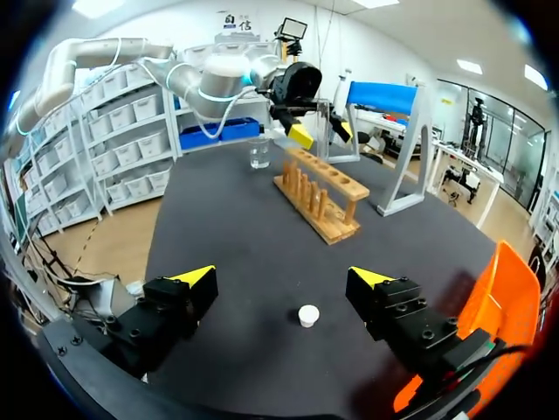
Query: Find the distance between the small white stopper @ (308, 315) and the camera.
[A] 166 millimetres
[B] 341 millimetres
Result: [A]
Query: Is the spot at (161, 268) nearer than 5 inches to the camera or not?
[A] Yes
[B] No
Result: [B]
